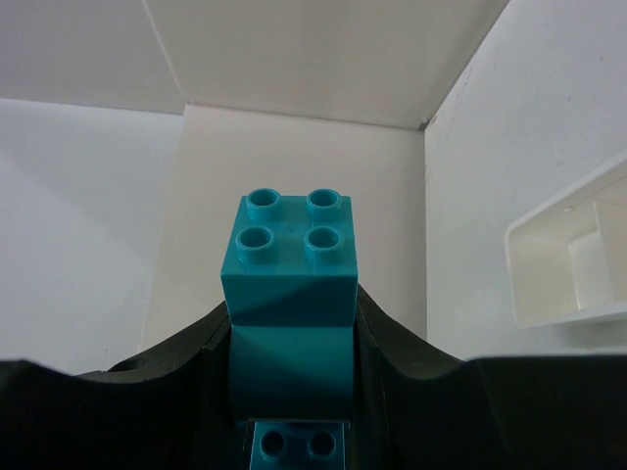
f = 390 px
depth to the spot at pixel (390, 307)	80cm
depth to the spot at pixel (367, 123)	90cm
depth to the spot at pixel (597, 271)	33cm
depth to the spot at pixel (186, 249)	79cm
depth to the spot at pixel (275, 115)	89cm
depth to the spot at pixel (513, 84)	49cm
